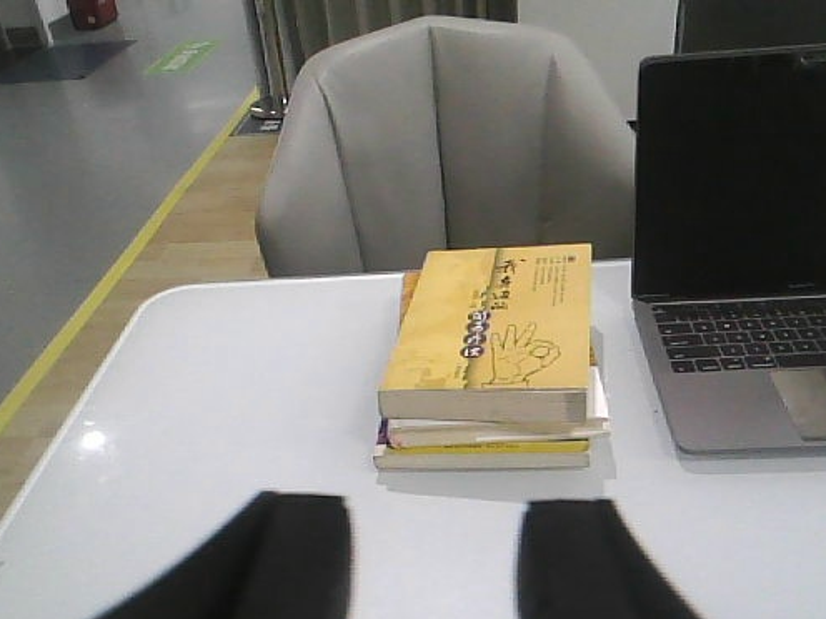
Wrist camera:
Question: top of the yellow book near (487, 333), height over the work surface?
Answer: The top of the yellow book near (487, 333) is 6.9 centimetres above the work surface.

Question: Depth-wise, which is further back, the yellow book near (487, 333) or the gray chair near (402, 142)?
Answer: Between the yellow book near (487, 333) and the gray chair near (402, 142), the one lying at greater depth is the gray chair.

